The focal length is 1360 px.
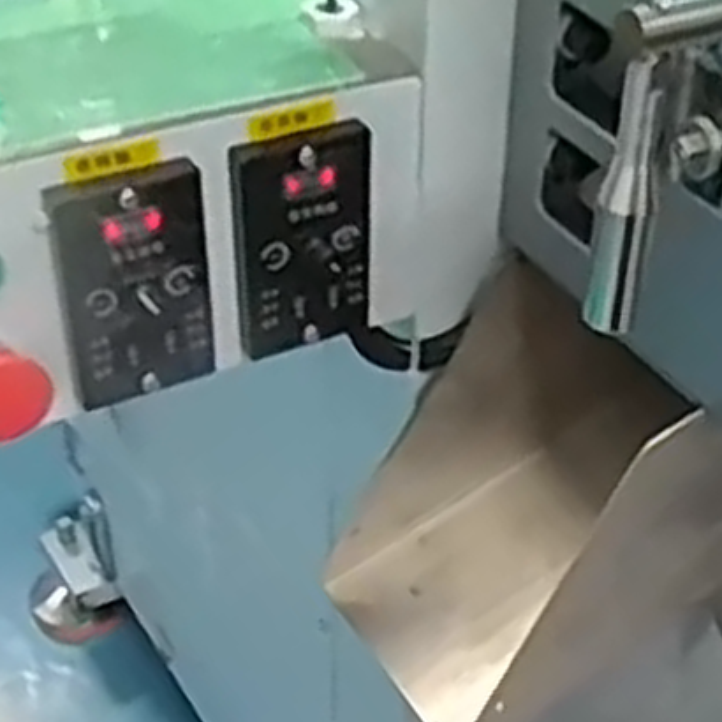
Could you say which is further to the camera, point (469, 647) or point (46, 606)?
point (46, 606)

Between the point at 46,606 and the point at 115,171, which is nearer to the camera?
the point at 115,171

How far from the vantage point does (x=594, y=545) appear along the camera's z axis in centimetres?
60.3

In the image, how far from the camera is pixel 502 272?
68.7 cm

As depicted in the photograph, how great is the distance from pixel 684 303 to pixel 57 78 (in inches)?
11.12

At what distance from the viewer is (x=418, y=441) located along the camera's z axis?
0.725 meters

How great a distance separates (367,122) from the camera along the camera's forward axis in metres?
0.623

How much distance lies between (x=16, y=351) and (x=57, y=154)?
86mm

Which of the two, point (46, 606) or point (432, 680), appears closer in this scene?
point (432, 680)

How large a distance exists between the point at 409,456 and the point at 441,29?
225 mm

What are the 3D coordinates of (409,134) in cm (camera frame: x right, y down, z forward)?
(2.2, -10.0, 63.1)

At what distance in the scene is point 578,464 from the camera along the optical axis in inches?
30.15

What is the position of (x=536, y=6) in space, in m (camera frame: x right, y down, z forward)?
(0.076, -0.151, 0.608)

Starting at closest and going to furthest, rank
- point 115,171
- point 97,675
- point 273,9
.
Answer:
point 115,171 → point 273,9 → point 97,675

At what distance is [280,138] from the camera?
0.595m

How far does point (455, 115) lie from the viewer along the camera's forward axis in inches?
25.02

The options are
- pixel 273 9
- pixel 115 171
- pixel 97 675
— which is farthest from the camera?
pixel 97 675

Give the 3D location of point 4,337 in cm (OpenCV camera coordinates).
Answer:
(-14.7, -0.8, 58.3)

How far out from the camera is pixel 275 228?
60.9cm

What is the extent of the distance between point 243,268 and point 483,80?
13.7cm

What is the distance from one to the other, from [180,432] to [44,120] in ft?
2.268

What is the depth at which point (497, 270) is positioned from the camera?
68.5cm

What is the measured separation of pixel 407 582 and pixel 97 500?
0.890 meters
